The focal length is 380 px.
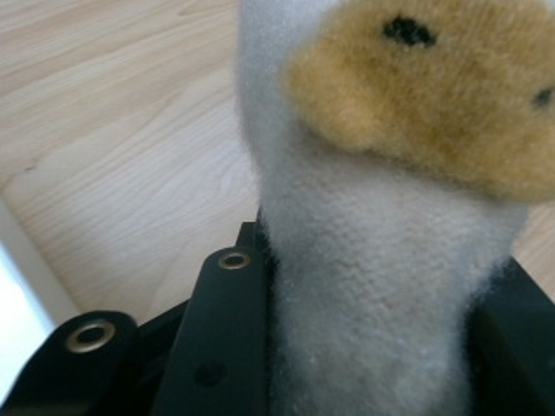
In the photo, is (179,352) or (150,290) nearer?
(179,352)

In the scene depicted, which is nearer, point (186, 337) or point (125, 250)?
point (186, 337)

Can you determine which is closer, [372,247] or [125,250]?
[372,247]

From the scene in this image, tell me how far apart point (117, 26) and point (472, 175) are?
30.5cm

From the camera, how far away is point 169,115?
0.267 m

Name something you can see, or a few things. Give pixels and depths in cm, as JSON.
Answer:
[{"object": "plush duck", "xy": [378, 286], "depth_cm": 5.7}]

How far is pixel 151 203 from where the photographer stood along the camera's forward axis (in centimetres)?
24.4

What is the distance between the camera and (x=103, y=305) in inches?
8.65

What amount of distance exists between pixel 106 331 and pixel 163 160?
0.662ft

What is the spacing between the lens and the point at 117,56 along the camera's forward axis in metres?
0.279

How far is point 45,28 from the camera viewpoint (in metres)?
0.280

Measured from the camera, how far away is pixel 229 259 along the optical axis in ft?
0.270

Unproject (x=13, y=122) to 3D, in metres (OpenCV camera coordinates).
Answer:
(-0.166, -0.054, 0.252)

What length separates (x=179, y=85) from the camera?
10.89 inches

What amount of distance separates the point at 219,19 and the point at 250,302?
0.290m

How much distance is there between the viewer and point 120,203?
0.242 meters

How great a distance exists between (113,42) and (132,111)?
0.061m

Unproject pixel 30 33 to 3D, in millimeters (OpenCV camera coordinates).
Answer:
(-171, -121, 277)
